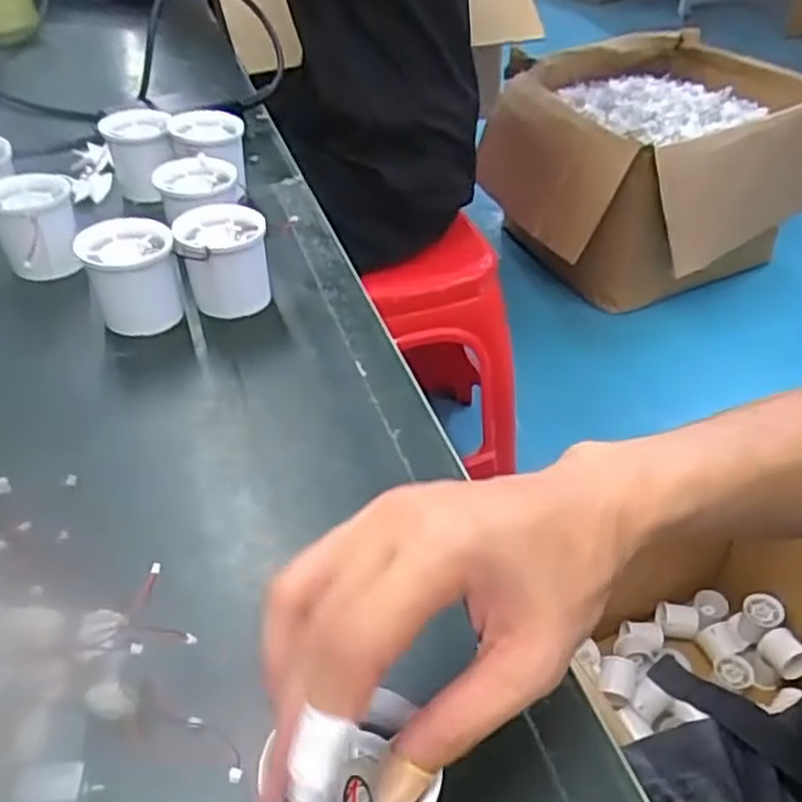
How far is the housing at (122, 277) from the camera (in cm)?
47.4
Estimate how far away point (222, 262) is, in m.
0.469
